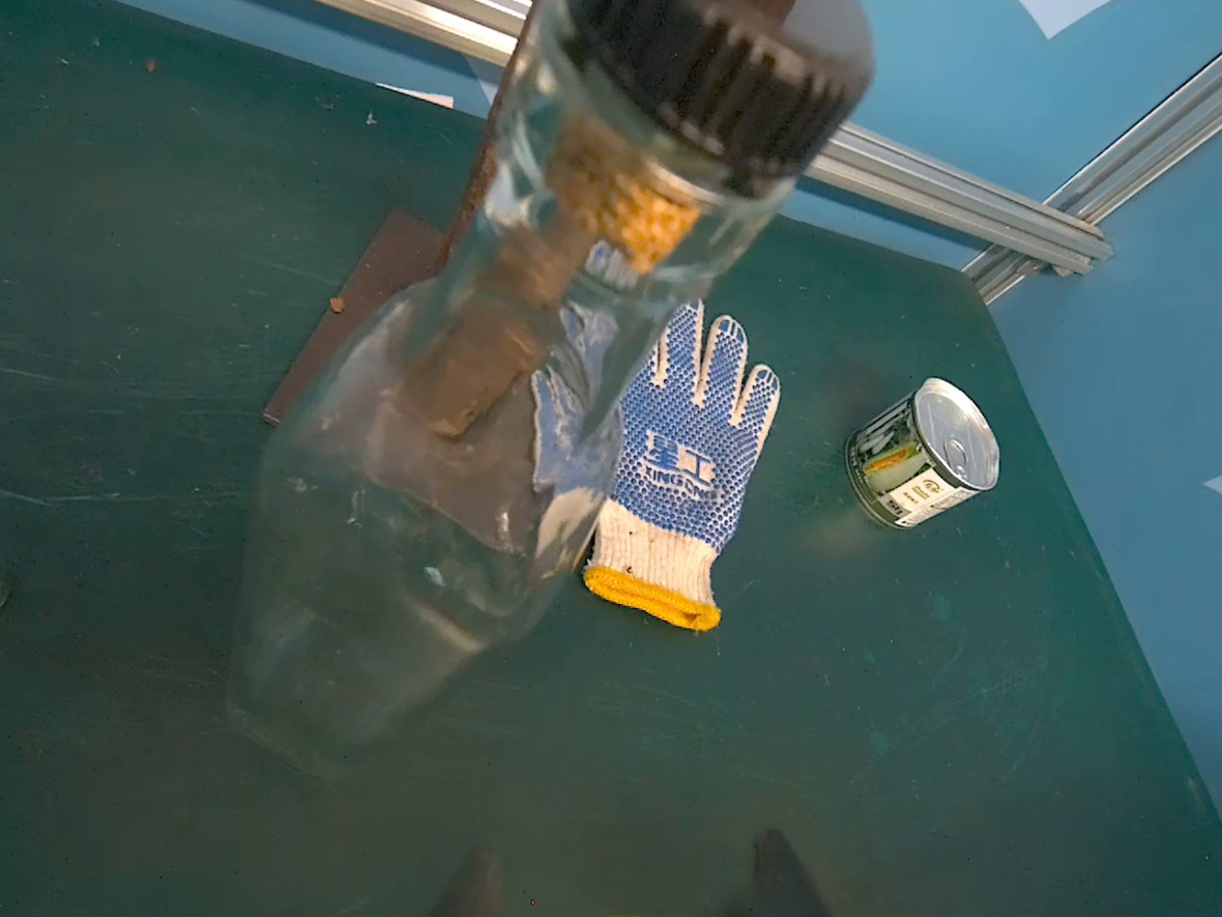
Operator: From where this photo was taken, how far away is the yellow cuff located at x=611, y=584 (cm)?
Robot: approx. 32.8 centimetres
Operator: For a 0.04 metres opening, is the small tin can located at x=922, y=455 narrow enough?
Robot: no
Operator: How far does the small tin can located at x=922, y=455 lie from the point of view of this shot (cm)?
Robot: approx. 41.7 centimetres
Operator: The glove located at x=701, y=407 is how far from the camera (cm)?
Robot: approx. 40.3 centimetres
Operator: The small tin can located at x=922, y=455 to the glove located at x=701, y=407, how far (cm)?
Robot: approx. 13.7 centimetres
